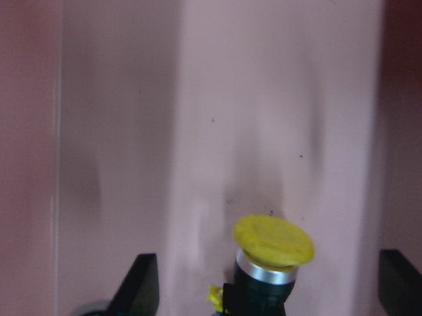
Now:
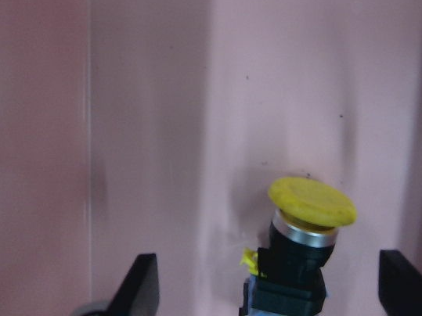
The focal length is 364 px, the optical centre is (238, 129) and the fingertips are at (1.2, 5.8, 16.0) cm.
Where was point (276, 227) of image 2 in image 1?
[239, 265]
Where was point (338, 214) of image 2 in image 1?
[297, 253]
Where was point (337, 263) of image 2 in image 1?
[299, 297]
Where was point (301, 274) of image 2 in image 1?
[264, 310]
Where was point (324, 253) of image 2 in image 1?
[285, 289]
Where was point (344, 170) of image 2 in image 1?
[305, 207]
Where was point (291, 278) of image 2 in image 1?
[254, 314]
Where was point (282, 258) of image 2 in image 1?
[245, 296]
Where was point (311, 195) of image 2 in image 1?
[272, 233]
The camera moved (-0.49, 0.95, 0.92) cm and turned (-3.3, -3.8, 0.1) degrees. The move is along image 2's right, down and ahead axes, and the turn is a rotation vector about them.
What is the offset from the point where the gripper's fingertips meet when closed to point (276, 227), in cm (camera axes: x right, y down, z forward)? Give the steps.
Match in image 1: (239, 265)
Lens distortion: small
With the camera's turn undone = (239, 265) rotated by (3.3, 3.8, -0.1) degrees = (263, 242)
Disparity in y = 242 - 227 = 15 px
Pixels from centre = 242 - 129 = 113 px
Depth = (focal length * move down - pixels from centre * move ahead) / disparity = (364 * 0.95 - 113 * 0.92) / 15 = (345.8 - 103.96) / 15 = 241.84 / 15 = 16.1 cm
Right of the camera = (x - centre x) * depth / focal length = (276 - 238) * 16.1 / 364 = 1.7 cm
Down from the camera = (y - centre y) * depth / focal length = (227 - 129) * 16.1 / 364 = 4.3 cm
Offset = (right, down, depth) - fingertips = (1.7, 4.3, 16.1) - (1.2, 5.8, 16.0) = (0.5, -1.5, 0.1) cm
If I closed now, would that point be between the fingertips? maybe
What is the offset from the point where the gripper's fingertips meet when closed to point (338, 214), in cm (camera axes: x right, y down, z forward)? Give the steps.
Match in image 1: (297, 253)
Lens distortion: small
With the camera's turn undone = (297, 253) rotated by (3.3, 3.8, -0.1) degrees = (321, 231)
Disparity in x = 321 - 338 = -17 px
Pixels from centre = 321 - 238 = 83 px
Depth = (focal length * move right - pixels from centre * move ahead) / disparity = (364 * (-0.49) - 83 * 0.92) / (-17) = (-178.36 - 76.36) / (-17) = -254.72 / (-17) = 15.0 cm
Right of the camera = (x - centre x) * depth / focal length = (338 - 238) * 15.0 / 364 = 4.1 cm
Down from the camera = (y - centre y) * depth / focal length = (214 - 129) * 15.0 / 364 = 3.5 cm
Offset = (right, down, depth) - fingertips = (4.1, 3.5, 15.0) - (1.2, 5.8, 16.0) = (2.9, -2.3, -1.0) cm
If I closed now, would that point be between the fingertips? no
